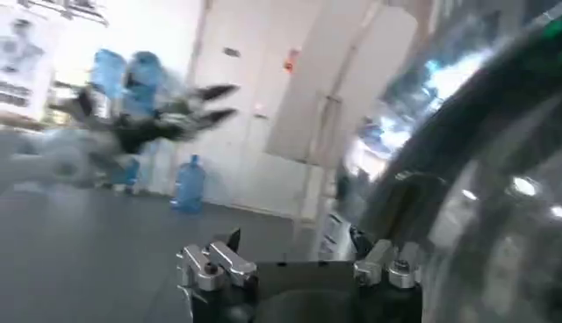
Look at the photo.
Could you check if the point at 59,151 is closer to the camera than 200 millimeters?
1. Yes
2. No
2.

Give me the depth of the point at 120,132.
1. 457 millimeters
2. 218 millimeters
1.

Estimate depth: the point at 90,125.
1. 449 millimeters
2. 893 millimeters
1.

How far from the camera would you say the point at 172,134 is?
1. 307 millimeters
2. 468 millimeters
2.

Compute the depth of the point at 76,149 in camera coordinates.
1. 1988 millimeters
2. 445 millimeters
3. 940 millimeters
2.

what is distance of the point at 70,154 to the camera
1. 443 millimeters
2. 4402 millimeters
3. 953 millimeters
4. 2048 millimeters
1.

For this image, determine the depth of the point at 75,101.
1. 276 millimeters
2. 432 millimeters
2.

